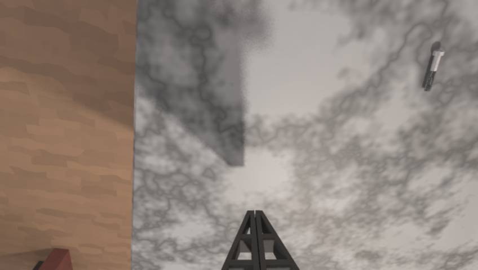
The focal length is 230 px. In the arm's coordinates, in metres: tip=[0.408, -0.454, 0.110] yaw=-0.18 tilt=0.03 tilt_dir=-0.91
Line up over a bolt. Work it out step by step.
Bolt: at (433, 68)
Where the gripper would land: (251, 186)
Offset right in the image ≈ 0.096 m
Offset up in the image ≈ 0.083 m
Image right, in the arm's axes = (cos(yaw), sin(yaw)) = (cos(-0.18), sin(-0.18)) = (0.984, -0.179)
Image up, in the arm's axes = (-sin(yaw), cos(yaw)) = (0.179, 0.984)
Move = offset right × image right + offset up × image up = 0.096 × (0.984, -0.179) + 0.083 × (0.179, 0.984) = (0.109, 0.064) m
New position = tip + move = (0.408, -0.454) + (0.109, 0.064) = (0.517, -0.390) m
Length of the move = √(0.109² + 0.064²) = 0.126 m
Lined up to begin with (within 0.02 m)? 0.126 ≥ 0.02, so no
